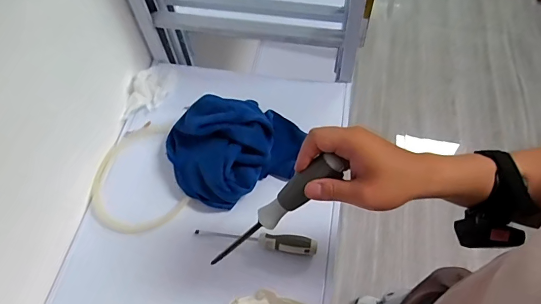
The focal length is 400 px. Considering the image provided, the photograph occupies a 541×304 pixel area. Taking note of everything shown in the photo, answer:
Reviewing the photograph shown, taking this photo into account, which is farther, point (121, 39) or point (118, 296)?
point (121, 39)

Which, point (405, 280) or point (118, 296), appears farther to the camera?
point (405, 280)

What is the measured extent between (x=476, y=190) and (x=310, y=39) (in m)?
0.446

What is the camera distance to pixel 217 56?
3.820 ft

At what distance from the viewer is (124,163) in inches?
28.33

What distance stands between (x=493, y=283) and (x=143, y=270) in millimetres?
481

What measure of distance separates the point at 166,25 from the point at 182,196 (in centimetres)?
34.3

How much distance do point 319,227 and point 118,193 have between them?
338 mm

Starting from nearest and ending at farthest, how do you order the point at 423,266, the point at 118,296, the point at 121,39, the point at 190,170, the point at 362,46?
the point at 118,296 → the point at 190,170 → the point at 121,39 → the point at 423,266 → the point at 362,46

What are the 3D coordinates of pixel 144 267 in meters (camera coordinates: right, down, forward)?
(-0.187, 0.172, 0.614)

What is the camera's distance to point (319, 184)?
0.408 metres

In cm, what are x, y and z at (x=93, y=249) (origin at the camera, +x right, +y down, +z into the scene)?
(-26.9, 14.8, 63.2)

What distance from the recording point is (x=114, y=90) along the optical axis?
74.2 cm

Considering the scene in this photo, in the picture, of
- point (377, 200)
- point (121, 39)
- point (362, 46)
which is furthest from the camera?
point (362, 46)

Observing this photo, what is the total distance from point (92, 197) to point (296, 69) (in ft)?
2.236

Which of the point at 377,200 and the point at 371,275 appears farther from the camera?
the point at 371,275

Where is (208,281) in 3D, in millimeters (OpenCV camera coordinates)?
(-91, 191, 601)

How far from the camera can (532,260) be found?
0.274 m

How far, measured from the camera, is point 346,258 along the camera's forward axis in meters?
1.494

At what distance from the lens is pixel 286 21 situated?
748 mm

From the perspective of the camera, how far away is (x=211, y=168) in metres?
0.635

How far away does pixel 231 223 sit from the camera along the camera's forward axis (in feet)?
2.097

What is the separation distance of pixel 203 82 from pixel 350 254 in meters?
0.956
